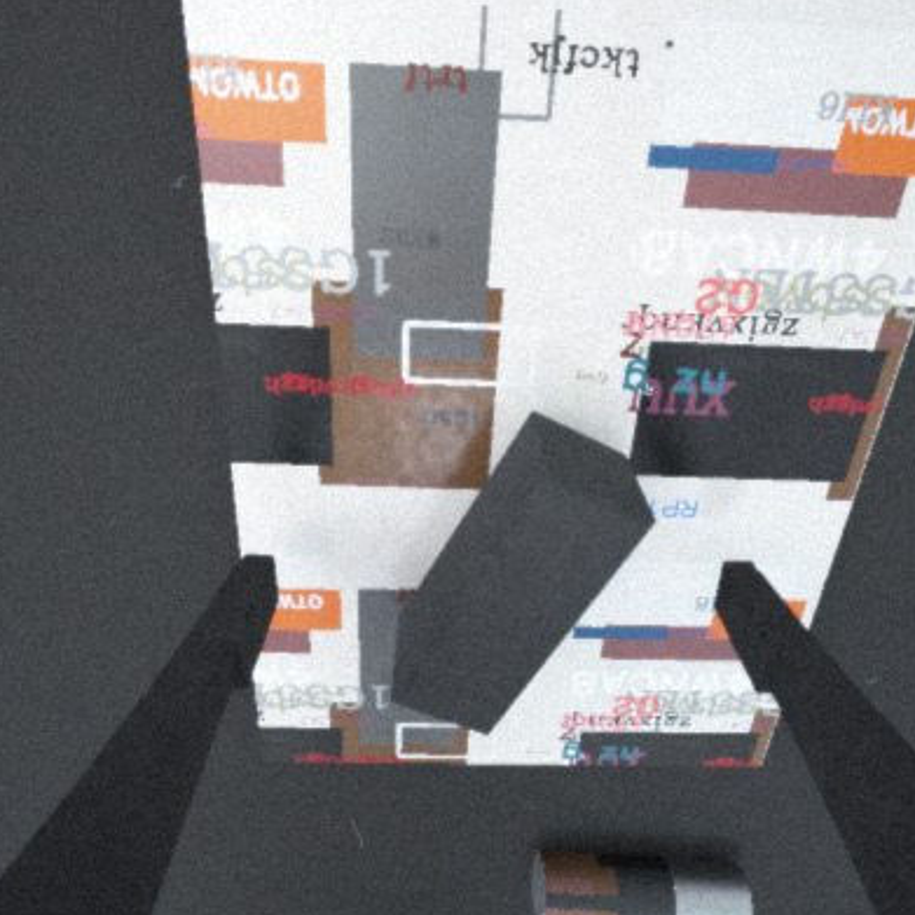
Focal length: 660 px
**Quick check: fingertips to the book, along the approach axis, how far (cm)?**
1.7

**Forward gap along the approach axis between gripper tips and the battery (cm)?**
1.7

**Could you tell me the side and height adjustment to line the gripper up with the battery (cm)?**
4.9 right, 14.2 down

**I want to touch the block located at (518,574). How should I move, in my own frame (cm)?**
0.3 right, 1.0 up, 1.0 back

